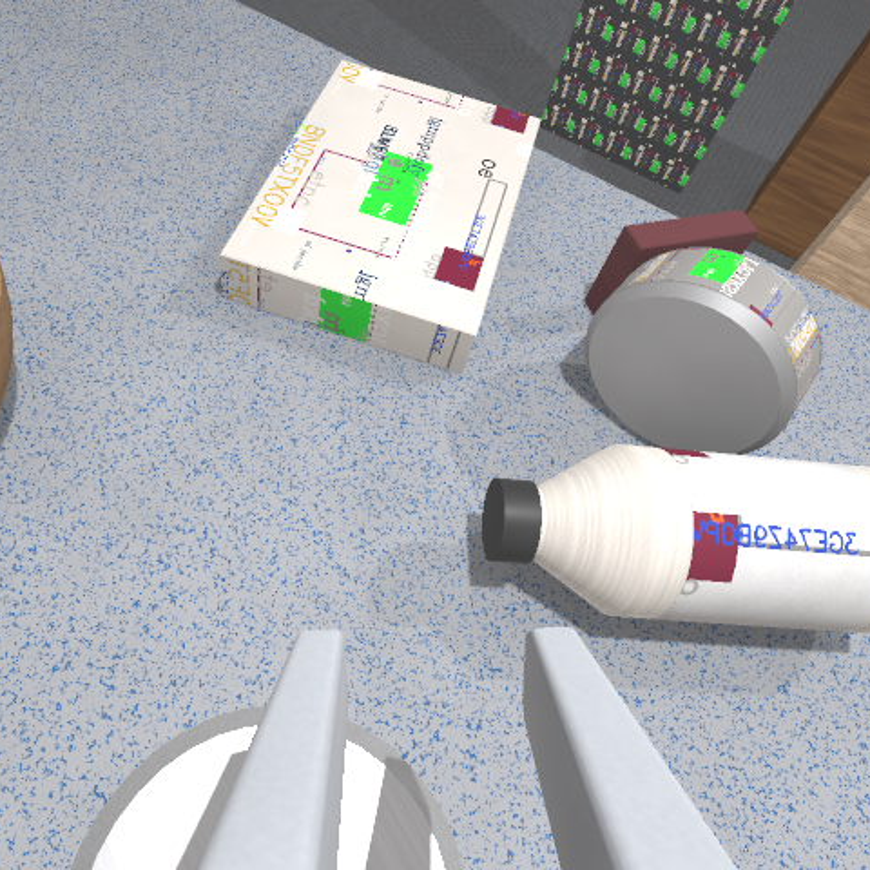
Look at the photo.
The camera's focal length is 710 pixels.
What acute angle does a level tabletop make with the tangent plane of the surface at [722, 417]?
90 degrees
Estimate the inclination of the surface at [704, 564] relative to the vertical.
46 degrees
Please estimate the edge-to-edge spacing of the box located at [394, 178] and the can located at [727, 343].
1.8 in
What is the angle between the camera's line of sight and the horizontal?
56 degrees
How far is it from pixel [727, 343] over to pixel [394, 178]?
7.0 in
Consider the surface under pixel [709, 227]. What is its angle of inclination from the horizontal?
2 degrees
